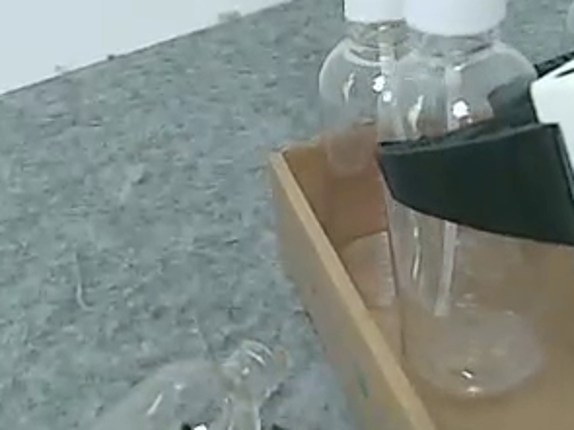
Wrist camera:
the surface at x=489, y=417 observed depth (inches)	10.3
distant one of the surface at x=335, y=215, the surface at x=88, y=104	surface at x=88, y=104
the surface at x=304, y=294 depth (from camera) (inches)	11.7
